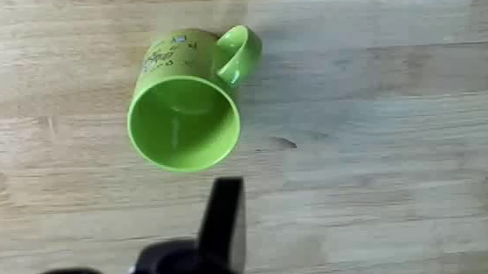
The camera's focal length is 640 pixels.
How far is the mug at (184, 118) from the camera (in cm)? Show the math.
Physical size ≈ 12.3 cm
Edge pixels: (171, 169), (208, 30)
Size in the image = √((208 - 171)² + (169 - 30)²) = 144 px
Distance = focal length · physical size / size in the image = 640 · 12.3 / 144 = 54.7 cm
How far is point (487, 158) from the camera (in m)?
0.651
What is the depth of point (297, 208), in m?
0.661
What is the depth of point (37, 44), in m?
0.544
